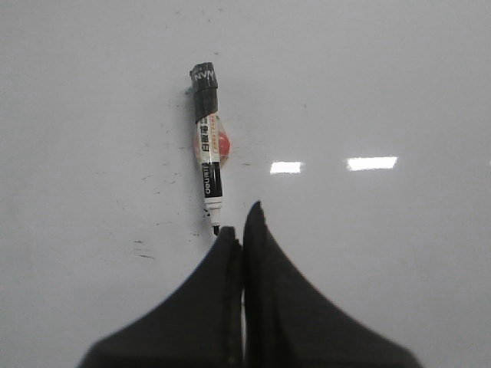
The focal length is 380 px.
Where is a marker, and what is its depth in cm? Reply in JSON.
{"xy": [203, 77], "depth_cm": 29.2}
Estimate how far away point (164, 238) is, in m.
0.333
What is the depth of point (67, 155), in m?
0.345
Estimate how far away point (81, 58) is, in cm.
35.3
